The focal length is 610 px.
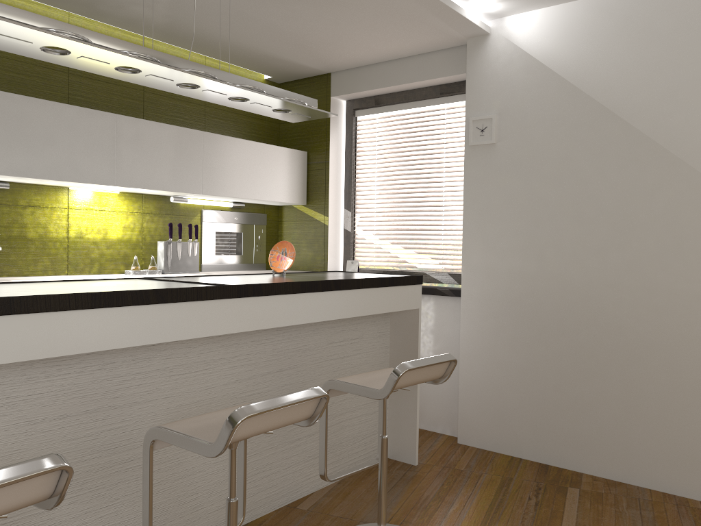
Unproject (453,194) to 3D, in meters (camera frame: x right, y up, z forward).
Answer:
(0.74, 0.49, 4.39)

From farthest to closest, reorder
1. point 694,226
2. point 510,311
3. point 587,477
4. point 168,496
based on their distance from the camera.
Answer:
point 510,311 → point 587,477 → point 694,226 → point 168,496

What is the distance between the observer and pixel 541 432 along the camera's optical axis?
3.69 metres

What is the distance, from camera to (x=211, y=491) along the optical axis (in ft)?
8.71

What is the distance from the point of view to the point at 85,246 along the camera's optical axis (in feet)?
12.6

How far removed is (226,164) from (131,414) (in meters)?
2.35

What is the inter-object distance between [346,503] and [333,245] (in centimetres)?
230

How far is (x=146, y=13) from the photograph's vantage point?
11.9 feet

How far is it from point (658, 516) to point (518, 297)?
1.38m

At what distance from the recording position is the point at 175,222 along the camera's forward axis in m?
4.37

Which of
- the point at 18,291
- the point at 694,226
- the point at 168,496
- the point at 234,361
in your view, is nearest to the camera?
the point at 18,291

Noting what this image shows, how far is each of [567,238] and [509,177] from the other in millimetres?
531

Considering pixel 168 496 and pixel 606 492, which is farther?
pixel 606 492

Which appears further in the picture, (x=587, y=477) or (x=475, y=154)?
(x=475, y=154)

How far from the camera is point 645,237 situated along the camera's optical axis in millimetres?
3323

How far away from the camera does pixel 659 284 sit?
328 cm

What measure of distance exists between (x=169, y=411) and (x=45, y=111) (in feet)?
6.20

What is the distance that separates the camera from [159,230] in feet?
14.0

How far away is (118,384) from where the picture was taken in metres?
2.29

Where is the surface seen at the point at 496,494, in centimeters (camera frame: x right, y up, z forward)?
(77, -122, 321)

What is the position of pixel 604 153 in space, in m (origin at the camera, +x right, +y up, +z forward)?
(1.44, 0.62, 3.45)

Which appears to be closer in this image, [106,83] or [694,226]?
[694,226]

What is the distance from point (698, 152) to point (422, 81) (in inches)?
73.9
